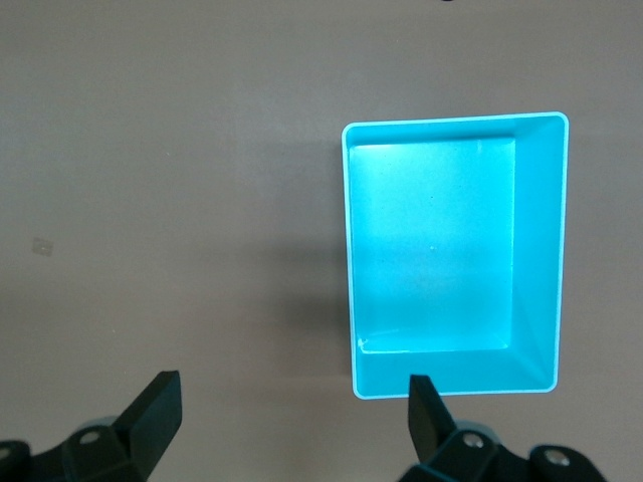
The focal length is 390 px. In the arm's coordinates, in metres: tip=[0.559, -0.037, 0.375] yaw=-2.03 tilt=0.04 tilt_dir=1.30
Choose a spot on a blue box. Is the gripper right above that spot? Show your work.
Blue box: at (454, 201)
Spot straight below the gripper: (323, 252)
Gap right in the picture: about 0.177 m
Gap up in the picture: about 0.068 m
Picture right, in the arm's axes = (cos(yaw), sin(yaw)) = (cos(-2.03), sin(-2.03)) = (-0.443, -0.896)
Picture up, in the arm's axes = (-sin(yaw), cos(yaw)) = (0.896, -0.443)
Move = gap right * picture right + gap up * picture up = 0.177 * (-0.443, -0.896) + 0.068 * (0.896, -0.443) = (-0.017, -0.189) m
New position = tip + move = (0.559, -0.037) + (-0.017, -0.189) = (0.542, -0.226) m
Length of the move = sqrt((-0.017)^2 + (-0.189)^2) = 0.190 m
Lined up (within 0.02 m)? 0.190 >= 0.02, so no
